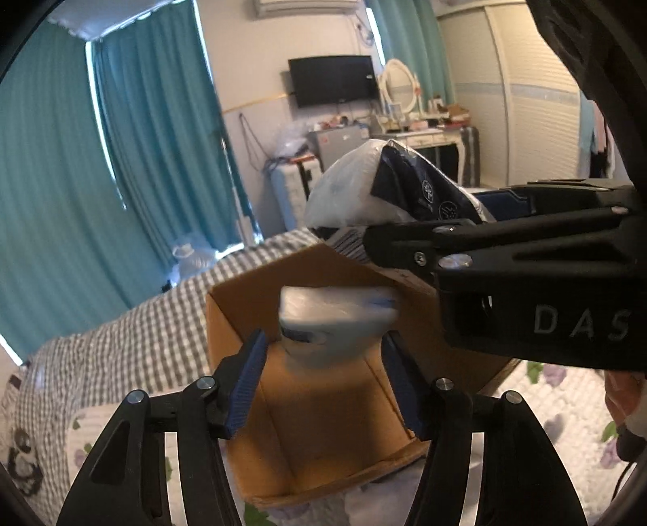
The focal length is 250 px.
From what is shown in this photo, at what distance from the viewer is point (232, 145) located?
163.5 cm

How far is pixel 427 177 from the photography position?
93 mm

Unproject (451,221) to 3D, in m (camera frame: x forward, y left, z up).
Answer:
(0.076, -0.045, 0.017)

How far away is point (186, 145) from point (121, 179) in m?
0.583

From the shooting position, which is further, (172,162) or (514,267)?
(172,162)

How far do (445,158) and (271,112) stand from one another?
1.629 meters

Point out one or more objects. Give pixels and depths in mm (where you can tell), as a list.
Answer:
- flowered quilt (566, 405)
- blue-and-white tissue pack (336, 320)
- open cardboard box (242, 320): 244 mm

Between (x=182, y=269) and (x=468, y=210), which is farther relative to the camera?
(x=182, y=269)

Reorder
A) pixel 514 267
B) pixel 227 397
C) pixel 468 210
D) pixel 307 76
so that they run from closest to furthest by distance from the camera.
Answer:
1. pixel 514 267
2. pixel 227 397
3. pixel 468 210
4. pixel 307 76

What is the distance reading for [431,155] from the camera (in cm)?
205.7

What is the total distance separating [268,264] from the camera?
22.4 centimetres

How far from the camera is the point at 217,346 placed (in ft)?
0.576

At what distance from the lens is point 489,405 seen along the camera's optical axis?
0.201 ft

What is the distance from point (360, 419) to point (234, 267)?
335mm

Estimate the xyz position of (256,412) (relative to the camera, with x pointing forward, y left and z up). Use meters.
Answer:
(0.183, 0.055, -0.119)

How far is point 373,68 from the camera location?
156.7 centimetres

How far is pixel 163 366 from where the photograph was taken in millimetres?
287

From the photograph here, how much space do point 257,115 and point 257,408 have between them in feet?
6.374
